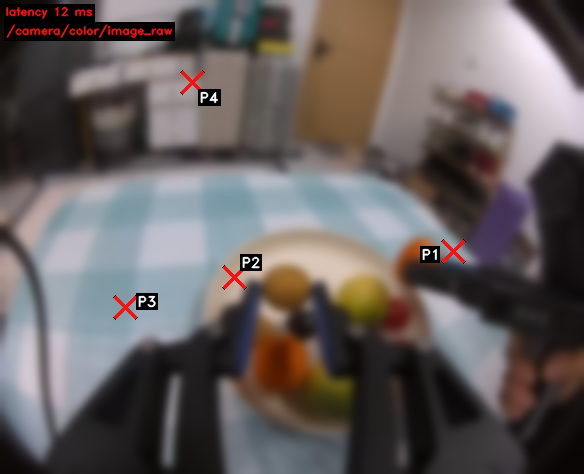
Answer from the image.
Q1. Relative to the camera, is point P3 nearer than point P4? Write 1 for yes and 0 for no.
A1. 1

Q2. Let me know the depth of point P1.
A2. 0.314 metres

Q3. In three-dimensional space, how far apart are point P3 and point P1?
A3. 0.469 metres

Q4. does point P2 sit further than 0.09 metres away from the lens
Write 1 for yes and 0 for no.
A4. 1

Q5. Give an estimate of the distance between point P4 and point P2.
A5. 1.420 metres

